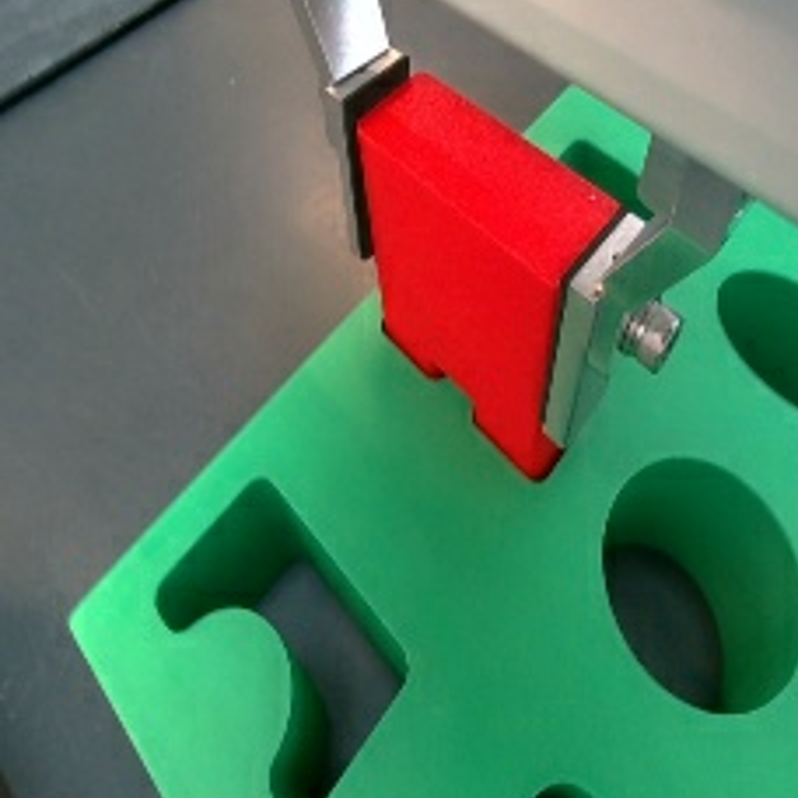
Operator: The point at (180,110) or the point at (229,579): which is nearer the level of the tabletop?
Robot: The point at (180,110) is lower.
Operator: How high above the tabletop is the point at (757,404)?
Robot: It's 5.0 cm up.
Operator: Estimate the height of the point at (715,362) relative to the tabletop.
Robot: Its height is 5.0 cm.
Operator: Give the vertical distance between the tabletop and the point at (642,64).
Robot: Its height is 14.9 cm.
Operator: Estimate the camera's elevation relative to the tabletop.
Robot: The camera is at 19.1 cm.
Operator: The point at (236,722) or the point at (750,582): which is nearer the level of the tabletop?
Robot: It's the point at (750,582).
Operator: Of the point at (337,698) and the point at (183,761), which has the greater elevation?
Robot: It's the point at (183,761).
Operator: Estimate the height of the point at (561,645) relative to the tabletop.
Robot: It's 5.1 cm up.
